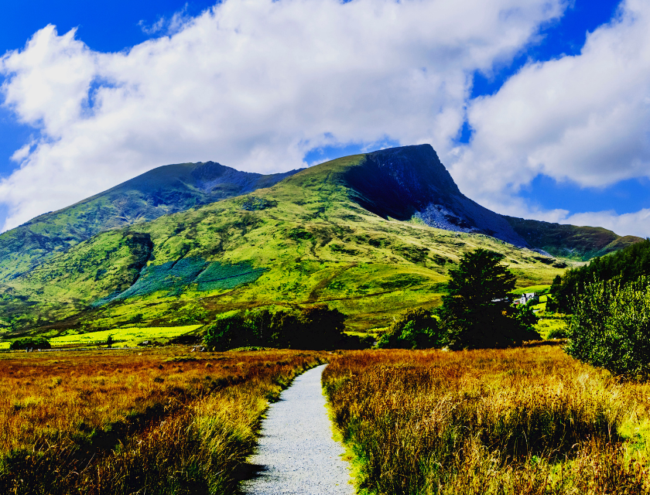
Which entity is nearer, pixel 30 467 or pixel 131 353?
pixel 30 467

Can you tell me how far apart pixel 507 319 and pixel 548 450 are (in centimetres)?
2892

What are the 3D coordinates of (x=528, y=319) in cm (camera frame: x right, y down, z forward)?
(3103, 1101, 5569)

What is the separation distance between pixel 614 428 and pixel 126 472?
336 inches

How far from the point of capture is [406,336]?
206ft

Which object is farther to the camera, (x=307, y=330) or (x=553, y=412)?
(x=307, y=330)

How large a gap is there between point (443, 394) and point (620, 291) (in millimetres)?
10752

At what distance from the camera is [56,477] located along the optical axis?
4598 mm

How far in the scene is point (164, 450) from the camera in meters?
5.60

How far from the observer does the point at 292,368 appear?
27828 millimetres

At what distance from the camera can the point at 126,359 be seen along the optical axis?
165ft

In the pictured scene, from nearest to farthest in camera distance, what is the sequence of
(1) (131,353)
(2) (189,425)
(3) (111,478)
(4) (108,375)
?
(3) (111,478)
(2) (189,425)
(4) (108,375)
(1) (131,353)

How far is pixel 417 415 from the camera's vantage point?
7055 millimetres

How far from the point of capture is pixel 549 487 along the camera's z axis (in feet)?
13.7

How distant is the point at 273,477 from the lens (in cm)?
680

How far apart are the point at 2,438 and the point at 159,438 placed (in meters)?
3.64

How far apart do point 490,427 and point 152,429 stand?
6260mm

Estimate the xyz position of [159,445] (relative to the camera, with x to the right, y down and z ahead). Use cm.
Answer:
(-261, 311, 575)

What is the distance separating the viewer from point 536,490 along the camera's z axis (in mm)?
3920

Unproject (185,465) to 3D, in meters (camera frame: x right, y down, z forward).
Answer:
(-2.07, 3.24, 5.43)

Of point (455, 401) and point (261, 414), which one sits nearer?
point (455, 401)

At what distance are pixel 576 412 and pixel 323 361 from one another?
36.3m

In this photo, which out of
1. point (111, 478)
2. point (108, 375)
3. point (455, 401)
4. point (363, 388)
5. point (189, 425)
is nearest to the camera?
point (111, 478)
